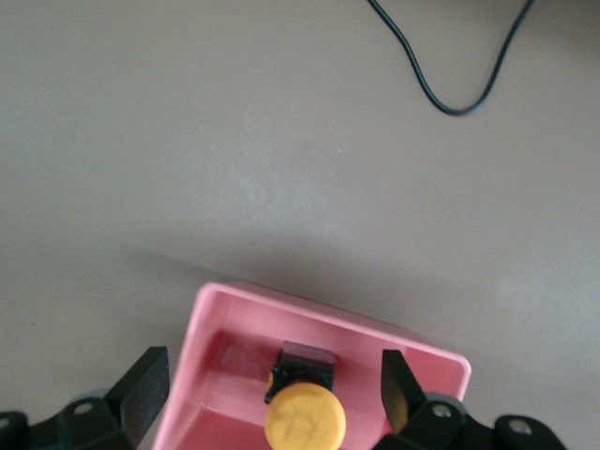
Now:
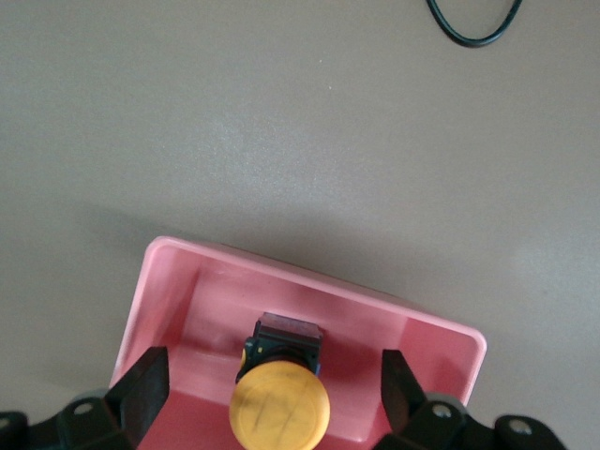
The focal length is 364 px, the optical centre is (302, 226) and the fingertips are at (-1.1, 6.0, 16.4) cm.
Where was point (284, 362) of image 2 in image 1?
[307, 383]
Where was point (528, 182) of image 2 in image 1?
[508, 227]
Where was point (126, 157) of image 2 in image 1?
[166, 208]
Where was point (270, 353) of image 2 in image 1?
[294, 376]
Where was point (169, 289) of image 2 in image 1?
[209, 324]
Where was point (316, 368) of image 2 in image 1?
[332, 388]
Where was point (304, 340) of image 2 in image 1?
[320, 365]
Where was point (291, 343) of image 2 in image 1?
[310, 368]
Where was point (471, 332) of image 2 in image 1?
[458, 358]
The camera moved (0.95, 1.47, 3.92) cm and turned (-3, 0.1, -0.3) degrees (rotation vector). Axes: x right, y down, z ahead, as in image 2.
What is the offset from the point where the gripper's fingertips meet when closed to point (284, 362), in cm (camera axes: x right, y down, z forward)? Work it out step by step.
Same point in image 1: (307, 383)
Lens distortion: small
With the camera's turn undone = (307, 383) rotated by (3, -0.1, 0.3) degrees = (306, 361)
Disparity in x = 306 - 284 = 22 px
Pixels from centre = 306 - 302 = 4 px
Depth = (focal length × move right - pixels from centre × move ahead) / disparity = (364 × 0.95 - 4 × 3.92) / 22 = (345.8 - 15.68) / 22 = 330.12 / 22 = 15.0 cm
Right of the camera = (x - centre x) × depth / focal length = (284 - 302) × 15.0 / 364 = -0.7 cm
Down from the camera = (y - centre y) × depth / focal length = (362 - 226) × 15.0 / 364 = 5.6 cm
From the fingertips = (right, down, depth) - fingertips = (-0.7, 5.6, 15.0) - (-1.1, 6.0, 16.4) = (0.4, -0.4, -1.4) cm
Would closing now pinch that exact spot? yes
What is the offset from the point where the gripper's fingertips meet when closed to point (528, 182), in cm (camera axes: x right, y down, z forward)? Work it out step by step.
Same point in image 1: (508, 227)
Lens distortion: small
With the camera's turn undone = (508, 227) rotated by (3, -0.1, 0.3) degrees = (507, 209)
Disparity in y = 209 - 182 = 27 px
Pixels from centre = 209 - 226 = -17 px
Depth = (focal length × move down - pixels from centre × move ahead) / disparity = (364 × 1.47 - (-17) × 3.92) / 27 = (535.08 - (-66.64)) / 27 = 601.72 / 27 = 22.3 cm
Right of the camera ≈ 14.0 cm
Down from the camera ≈ -2.7 cm
From the fingertips = (right, down, depth) - fingertips = (14.0, -2.7, 22.3) - (-1.1, 6.0, 16.4) = (15.1, -8.7, 5.9) cm
Would closing now pinch that exact spot? no
